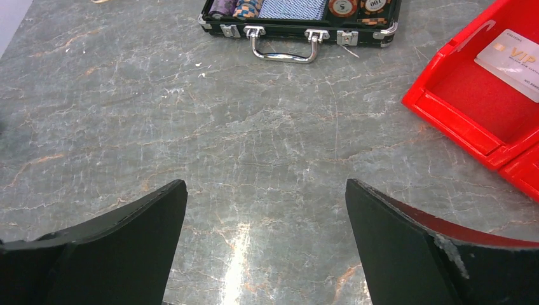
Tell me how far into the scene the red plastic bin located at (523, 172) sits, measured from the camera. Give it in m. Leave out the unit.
0.259

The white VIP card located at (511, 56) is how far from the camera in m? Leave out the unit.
0.328

